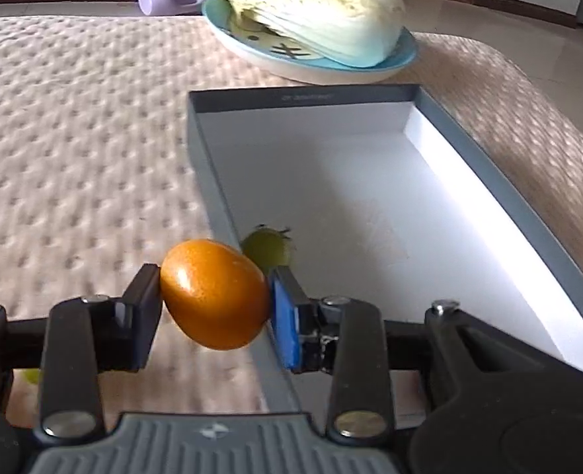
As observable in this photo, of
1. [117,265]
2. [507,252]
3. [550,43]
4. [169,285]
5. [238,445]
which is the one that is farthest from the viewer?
[550,43]

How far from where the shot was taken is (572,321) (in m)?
0.241

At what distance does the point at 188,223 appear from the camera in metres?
0.268

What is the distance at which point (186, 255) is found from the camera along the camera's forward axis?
14.0 cm

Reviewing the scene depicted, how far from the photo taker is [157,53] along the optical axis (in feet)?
1.279

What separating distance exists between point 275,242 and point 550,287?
16.1 cm

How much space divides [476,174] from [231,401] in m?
0.210

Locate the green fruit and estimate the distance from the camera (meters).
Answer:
(268, 244), 0.233 meters

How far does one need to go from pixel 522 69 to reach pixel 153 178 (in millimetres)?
2084

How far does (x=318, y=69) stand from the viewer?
1.173 feet

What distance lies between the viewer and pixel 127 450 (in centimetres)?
5.7

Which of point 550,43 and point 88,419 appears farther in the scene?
point 550,43

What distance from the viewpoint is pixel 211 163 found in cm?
24.6

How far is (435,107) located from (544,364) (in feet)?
0.934

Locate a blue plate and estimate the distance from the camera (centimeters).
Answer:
(316, 68), 35.8 centimeters

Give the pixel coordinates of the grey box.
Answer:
(218, 171)

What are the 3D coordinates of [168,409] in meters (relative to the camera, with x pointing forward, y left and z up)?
(0.194, 0.049, -0.074)

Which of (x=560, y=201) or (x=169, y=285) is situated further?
(x=560, y=201)

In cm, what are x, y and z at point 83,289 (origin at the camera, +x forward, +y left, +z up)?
(22.3, 9.9, -2.8)

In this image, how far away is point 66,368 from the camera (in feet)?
0.241
